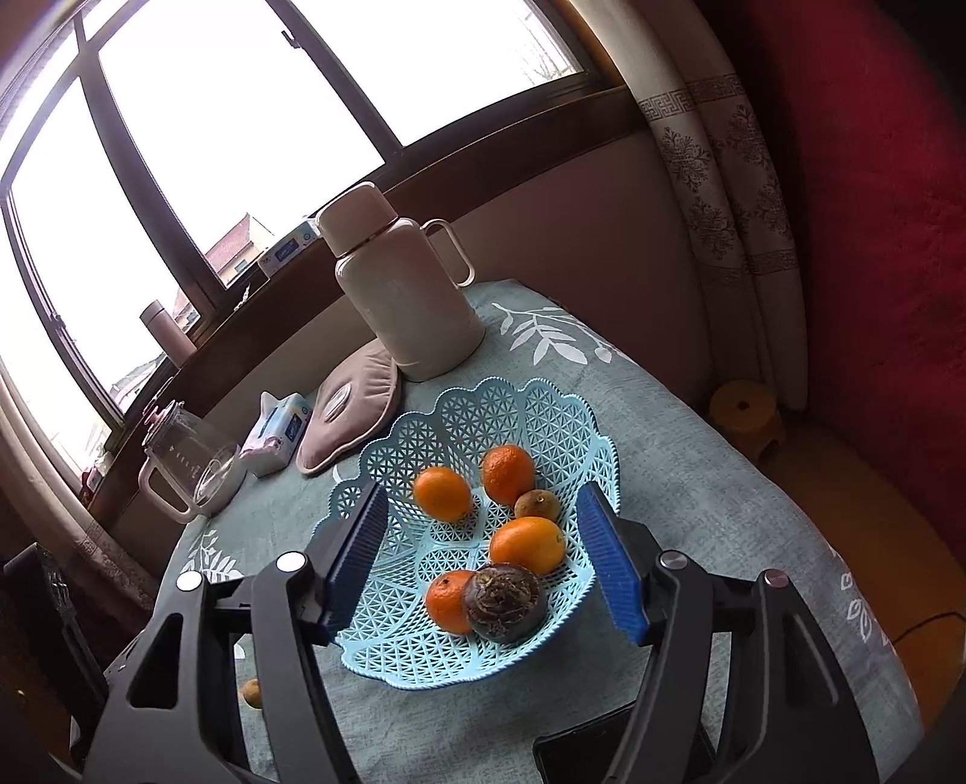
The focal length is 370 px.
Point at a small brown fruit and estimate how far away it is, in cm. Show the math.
Pixel: (537, 506)
Opposite edges: (515, 502), (561, 506)
Apparent size = √((561 - 515)² + (506 - 502)²) = 46 px
True size ≈ 2.8 cm
Depth = focal length × true size / apparent size = 370 × 2.8 / 46 = 22.5 cm
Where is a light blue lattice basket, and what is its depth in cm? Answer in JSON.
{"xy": [543, 404], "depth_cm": 24.9}
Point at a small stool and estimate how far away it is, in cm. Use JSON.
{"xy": [745, 413], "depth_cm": 78.9}
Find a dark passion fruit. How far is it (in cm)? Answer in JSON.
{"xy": [505, 600], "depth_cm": 15.4}
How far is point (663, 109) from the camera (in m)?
0.494
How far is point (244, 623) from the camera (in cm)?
6.0
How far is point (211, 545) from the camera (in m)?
0.436
